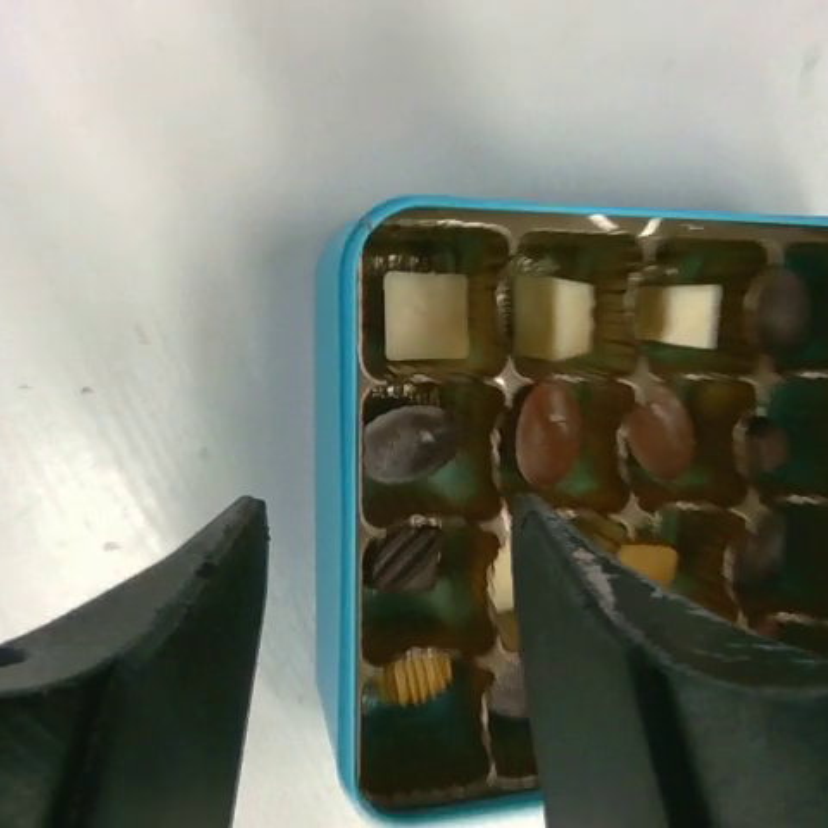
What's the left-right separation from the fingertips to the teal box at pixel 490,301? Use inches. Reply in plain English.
Relative to the jaws, the side-to-side position of the teal box at pixel 490,301 is 1.2 in right.
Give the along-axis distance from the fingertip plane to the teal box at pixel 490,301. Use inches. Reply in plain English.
Along the tool axis, the teal box at pixel 490,301 sits beyond the tool tip by 3.3 in.
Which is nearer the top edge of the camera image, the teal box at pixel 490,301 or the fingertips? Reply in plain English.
The teal box at pixel 490,301 is closer to the top edge than the fingertips.
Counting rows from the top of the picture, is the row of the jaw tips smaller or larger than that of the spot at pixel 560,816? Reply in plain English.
The row number is smaller for the jaw tips.
